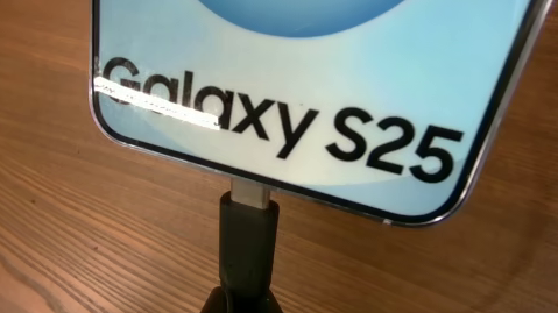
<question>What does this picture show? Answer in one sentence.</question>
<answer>A phone with a light blue screen reading "Galaxy S25" has a black connector at its lower edge, above a brown wooden surface.</answer>
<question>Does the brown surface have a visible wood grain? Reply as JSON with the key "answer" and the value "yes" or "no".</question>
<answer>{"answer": "yes"}</answer>
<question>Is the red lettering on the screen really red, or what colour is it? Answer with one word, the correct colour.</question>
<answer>Black</answer>
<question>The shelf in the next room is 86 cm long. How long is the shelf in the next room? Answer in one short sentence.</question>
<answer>The shelf is 86 cm long.</answer>
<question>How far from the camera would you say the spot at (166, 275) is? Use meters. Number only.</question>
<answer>0.353</answer>
